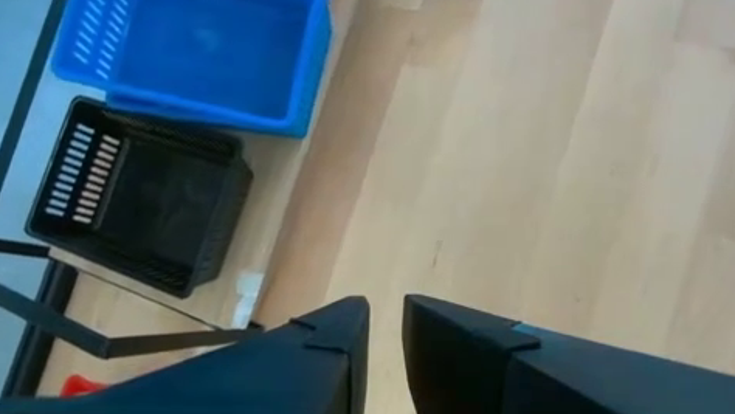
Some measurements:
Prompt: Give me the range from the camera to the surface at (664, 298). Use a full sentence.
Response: Along the camera's viewing axis, the surface at (664, 298) is 14.4 inches out.

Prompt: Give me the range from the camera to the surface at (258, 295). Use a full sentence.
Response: Along the camera's viewing axis, the surface at (258, 295) is 15.0 inches out.

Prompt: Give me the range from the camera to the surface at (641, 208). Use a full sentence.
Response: Along the camera's viewing axis, the surface at (641, 208) is 14.8 inches out.

